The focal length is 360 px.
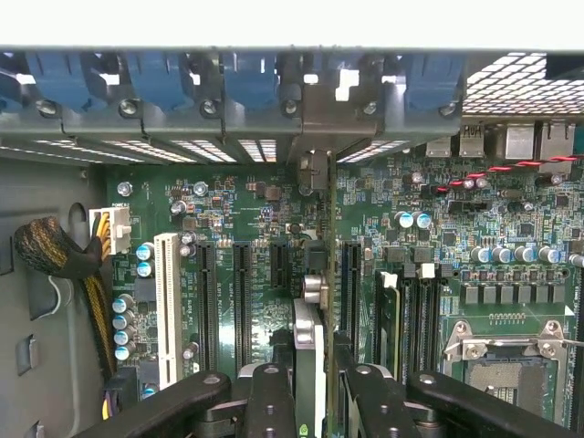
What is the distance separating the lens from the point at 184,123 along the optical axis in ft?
0.299

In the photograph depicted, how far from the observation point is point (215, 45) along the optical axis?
0.169 ft

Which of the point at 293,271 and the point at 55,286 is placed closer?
the point at 55,286

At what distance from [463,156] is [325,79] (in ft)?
0.420

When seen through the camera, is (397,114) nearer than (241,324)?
Yes

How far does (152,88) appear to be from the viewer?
0.079 meters

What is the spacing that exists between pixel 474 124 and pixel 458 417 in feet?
0.473

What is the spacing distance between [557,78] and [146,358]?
219 millimetres

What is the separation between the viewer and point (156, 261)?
0.623 ft

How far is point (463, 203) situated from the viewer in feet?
0.639

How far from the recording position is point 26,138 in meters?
0.098

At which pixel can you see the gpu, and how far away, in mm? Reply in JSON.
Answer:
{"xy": [308, 342], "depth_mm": 141}

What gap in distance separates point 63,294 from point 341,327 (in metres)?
0.142

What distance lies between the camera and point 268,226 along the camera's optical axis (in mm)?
203

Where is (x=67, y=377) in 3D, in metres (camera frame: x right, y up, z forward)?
(-0.109, -0.075, 0.173)

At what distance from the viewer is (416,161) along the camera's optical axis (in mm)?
202

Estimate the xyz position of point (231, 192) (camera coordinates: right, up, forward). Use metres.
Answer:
(-0.033, 0.017, 0.201)

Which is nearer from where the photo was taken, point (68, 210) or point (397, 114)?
point (397, 114)
